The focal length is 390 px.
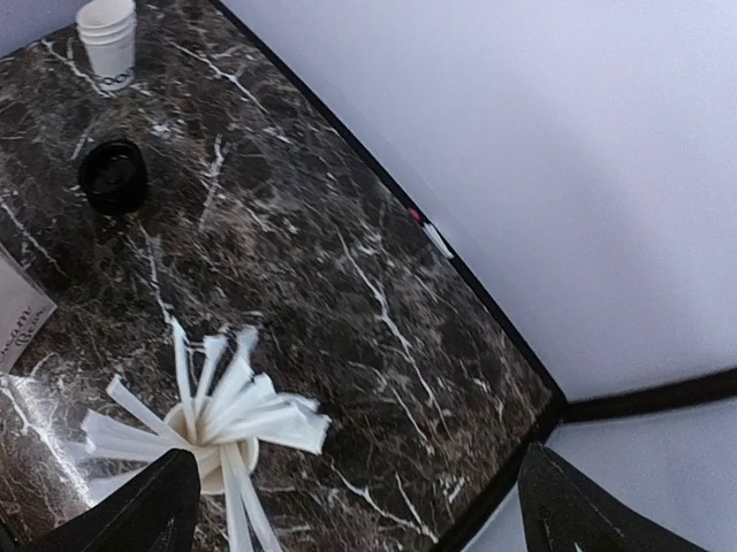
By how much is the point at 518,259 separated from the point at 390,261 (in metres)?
0.185

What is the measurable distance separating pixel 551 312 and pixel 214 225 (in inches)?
19.32

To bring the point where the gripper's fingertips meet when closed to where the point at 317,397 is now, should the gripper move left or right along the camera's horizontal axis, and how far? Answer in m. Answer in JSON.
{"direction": "left", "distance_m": 0.049}

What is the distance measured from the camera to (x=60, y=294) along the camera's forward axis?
0.394 metres

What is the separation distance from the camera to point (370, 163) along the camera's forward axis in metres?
0.631

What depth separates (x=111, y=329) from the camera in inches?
15.95

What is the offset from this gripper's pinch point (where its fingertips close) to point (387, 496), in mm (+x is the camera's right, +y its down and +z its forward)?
(36, 220, 344)

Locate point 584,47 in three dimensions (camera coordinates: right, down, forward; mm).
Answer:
(229, -232, 307)

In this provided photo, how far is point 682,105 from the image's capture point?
262 mm

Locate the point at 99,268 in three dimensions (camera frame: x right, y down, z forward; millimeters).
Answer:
(-324, -11, 423)

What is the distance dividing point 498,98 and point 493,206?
0.154m

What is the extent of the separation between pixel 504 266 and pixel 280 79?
1.597 ft

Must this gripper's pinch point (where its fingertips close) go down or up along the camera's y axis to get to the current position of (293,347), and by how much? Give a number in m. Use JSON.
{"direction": "down", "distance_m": 0.034}

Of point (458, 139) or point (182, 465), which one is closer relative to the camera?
point (182, 465)

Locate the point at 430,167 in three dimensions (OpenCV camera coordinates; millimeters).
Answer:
(107, -163, 565)

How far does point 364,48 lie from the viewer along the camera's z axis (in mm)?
517

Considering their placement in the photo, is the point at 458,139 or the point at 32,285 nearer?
the point at 32,285

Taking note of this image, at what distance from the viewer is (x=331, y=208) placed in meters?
0.559

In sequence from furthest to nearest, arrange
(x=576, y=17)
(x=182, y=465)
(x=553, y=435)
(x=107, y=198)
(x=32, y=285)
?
1. (x=553, y=435)
2. (x=107, y=198)
3. (x=32, y=285)
4. (x=576, y=17)
5. (x=182, y=465)

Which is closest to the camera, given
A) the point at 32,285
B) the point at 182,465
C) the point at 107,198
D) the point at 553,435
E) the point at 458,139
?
the point at 182,465

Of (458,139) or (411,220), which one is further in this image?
(411,220)

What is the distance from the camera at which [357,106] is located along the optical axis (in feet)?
1.967

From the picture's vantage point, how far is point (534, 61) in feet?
1.174

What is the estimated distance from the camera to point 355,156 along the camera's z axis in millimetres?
608

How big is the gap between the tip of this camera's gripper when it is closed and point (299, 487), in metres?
0.379

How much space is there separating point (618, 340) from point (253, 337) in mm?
489

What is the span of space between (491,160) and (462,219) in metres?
0.116
